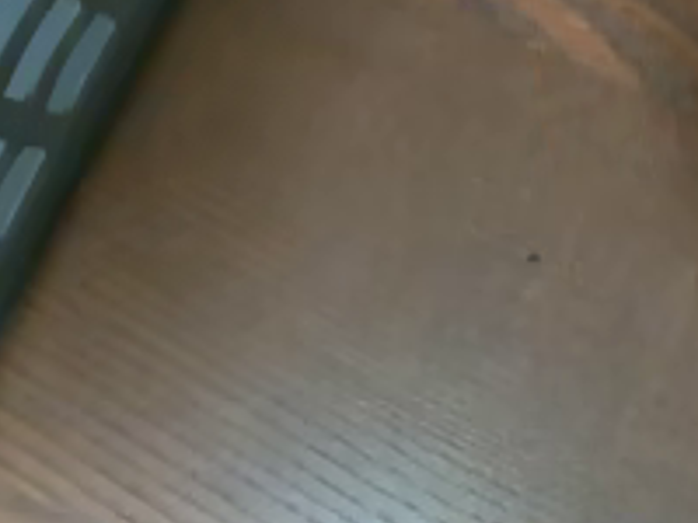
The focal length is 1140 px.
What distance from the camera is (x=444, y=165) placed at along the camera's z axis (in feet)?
1.064

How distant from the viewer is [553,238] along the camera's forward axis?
1.036ft

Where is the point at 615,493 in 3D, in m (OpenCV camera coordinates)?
(0.075, 0.065, 0.307)

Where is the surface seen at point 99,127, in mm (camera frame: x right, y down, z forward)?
(-67, -36, 332)

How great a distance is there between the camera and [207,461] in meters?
0.335

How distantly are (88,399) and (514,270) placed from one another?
13.0 cm

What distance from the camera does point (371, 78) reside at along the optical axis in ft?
1.084

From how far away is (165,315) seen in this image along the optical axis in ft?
1.117

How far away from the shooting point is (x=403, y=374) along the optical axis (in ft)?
1.061

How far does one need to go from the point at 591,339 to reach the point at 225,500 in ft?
0.379

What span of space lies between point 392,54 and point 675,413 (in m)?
0.129

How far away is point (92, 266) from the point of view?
34.6 cm

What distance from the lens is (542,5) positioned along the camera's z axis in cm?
32.0

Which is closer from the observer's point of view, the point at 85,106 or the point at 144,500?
the point at 85,106

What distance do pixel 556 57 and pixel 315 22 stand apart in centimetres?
6.9

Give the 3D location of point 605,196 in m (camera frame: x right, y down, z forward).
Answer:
(0.072, -0.018, 0.313)

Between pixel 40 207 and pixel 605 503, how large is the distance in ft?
0.567

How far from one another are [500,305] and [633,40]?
3.25 inches

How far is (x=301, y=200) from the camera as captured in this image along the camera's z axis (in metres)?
0.333
